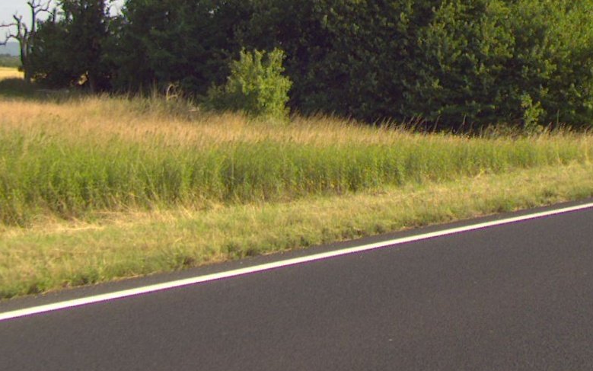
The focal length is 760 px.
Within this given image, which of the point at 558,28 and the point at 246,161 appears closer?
the point at 246,161

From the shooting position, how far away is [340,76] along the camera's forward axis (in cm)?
3337

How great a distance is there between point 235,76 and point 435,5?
832 centimetres

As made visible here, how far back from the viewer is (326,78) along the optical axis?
3329 centimetres

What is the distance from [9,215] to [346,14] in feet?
75.5

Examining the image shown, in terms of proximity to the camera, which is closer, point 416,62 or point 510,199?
point 510,199

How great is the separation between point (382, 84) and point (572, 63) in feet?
25.1

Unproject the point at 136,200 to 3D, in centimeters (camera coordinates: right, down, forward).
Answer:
(-242, 22, 1153)

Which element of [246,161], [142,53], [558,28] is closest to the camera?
[246,161]

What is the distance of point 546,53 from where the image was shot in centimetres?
2741

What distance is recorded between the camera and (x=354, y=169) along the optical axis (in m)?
14.5

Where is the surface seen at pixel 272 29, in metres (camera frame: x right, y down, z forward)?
(-1.17, -7.12, 35.31)

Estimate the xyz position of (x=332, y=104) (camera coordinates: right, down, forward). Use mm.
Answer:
(1523, -3324, 32288)

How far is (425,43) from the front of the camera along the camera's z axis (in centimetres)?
2984

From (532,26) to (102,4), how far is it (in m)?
30.7

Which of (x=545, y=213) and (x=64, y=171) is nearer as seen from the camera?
(x=545, y=213)

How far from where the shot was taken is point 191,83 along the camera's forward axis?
3910 cm

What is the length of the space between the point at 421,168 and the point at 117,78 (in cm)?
3365

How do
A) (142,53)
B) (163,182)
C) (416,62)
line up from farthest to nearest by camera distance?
(142,53) > (416,62) > (163,182)

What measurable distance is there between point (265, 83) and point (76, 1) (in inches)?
1175

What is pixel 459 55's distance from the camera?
28.0 meters

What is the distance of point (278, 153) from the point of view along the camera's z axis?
1355cm

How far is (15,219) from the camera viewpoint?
10.3 metres
